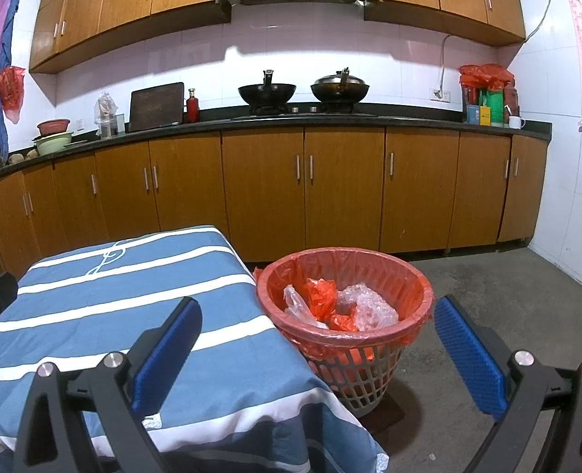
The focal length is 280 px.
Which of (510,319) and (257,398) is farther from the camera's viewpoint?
(510,319)

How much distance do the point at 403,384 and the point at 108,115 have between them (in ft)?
6.977

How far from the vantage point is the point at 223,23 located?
1.427 metres

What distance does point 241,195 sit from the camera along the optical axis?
1.310 meters

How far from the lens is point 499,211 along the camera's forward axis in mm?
1312

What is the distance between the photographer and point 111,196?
4.295 feet

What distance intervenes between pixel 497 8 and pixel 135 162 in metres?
2.373

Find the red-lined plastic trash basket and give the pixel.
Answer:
[344,285]

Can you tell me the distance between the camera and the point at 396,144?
1204 millimetres

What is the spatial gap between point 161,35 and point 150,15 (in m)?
0.383

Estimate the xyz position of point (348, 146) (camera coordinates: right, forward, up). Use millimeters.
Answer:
(254, 1217, 405)

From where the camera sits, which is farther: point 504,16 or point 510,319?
point 504,16

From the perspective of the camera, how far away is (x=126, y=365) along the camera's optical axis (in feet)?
0.231

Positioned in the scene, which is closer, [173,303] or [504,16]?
[173,303]

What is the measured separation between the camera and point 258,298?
1.370ft

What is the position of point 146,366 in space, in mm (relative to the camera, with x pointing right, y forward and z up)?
(-46, 74, -41)

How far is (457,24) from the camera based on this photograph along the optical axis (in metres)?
1.188

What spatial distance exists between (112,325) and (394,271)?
1.626ft
